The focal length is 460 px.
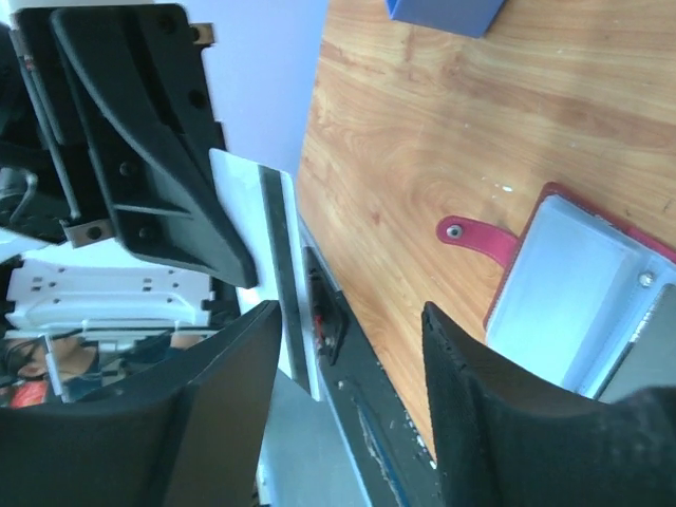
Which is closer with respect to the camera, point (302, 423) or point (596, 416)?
point (596, 416)

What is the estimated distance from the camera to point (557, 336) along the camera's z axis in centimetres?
22.3

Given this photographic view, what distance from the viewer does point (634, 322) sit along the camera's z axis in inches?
7.38

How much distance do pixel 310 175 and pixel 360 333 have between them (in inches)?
12.35

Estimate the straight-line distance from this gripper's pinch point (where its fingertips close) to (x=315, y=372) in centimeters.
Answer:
2.6

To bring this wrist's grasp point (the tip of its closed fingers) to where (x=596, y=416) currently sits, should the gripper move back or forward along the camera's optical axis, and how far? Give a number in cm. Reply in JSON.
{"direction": "back", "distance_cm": 11.0}

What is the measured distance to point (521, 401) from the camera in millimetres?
65

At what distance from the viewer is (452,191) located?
342mm

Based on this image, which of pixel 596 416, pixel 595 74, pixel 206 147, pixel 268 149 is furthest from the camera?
pixel 268 149

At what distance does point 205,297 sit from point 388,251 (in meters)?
0.225

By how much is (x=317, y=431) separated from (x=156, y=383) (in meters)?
0.572

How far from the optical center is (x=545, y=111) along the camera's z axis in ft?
0.835

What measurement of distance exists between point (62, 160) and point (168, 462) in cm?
17.6

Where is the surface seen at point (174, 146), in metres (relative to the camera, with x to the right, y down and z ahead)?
(-0.062, -0.041, 0.177)

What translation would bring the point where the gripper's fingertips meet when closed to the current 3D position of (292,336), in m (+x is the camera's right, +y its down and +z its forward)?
(-0.019, 0.010, 0.012)

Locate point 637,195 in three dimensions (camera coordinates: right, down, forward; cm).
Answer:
(13.7, -2.6, 19.9)

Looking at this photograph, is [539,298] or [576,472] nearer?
[576,472]

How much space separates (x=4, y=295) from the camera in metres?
0.470

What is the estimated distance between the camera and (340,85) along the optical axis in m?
0.604

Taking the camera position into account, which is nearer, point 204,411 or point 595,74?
point 204,411

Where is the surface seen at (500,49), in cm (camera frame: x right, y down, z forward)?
(10.9, -13.7, 29.5)

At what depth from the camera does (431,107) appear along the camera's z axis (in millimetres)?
378

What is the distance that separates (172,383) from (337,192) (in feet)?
1.728

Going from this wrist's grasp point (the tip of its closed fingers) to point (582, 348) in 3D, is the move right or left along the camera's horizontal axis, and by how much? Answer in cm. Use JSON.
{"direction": "right", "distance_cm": 11.4}

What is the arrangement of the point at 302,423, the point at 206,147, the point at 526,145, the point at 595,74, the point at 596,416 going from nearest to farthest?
the point at 596,416 < the point at 206,147 < the point at 595,74 < the point at 526,145 < the point at 302,423

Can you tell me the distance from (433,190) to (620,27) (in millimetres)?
177

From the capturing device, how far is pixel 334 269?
0.588 meters
